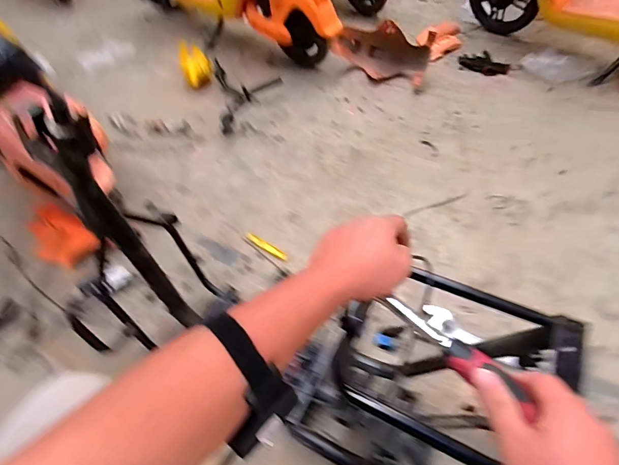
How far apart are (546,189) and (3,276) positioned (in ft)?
5.684

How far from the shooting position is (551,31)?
1.936 m

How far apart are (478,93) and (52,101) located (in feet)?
5.368

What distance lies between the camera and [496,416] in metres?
0.305

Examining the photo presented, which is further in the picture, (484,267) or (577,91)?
(577,91)

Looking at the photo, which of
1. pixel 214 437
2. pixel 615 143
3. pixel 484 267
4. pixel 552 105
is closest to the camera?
pixel 214 437

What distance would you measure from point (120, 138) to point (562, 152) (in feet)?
5.481

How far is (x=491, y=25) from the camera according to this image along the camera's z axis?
2007mm

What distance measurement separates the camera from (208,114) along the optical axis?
169.9 cm

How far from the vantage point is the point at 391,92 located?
1697 millimetres

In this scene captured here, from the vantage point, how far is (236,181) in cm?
134.4

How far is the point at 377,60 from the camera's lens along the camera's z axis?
6.243ft

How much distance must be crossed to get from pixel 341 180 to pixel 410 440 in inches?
33.00

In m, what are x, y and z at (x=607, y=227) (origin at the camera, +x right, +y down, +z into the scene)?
(0.863, -0.015, 1.127)

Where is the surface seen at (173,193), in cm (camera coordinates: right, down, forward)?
(-46.1, -13.3, 131.2)

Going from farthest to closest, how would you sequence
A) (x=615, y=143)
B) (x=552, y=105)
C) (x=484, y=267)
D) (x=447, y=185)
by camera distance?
1. (x=552, y=105)
2. (x=615, y=143)
3. (x=447, y=185)
4. (x=484, y=267)

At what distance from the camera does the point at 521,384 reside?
32.9 centimetres

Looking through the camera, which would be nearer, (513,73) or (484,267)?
(484,267)

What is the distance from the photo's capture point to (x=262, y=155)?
4.892 ft

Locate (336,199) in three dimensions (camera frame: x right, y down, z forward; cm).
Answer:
(9.2, -11.1, 131.5)

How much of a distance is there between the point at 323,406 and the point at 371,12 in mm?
2213

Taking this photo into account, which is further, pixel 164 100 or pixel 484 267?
pixel 164 100

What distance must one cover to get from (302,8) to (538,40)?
50.03 inches
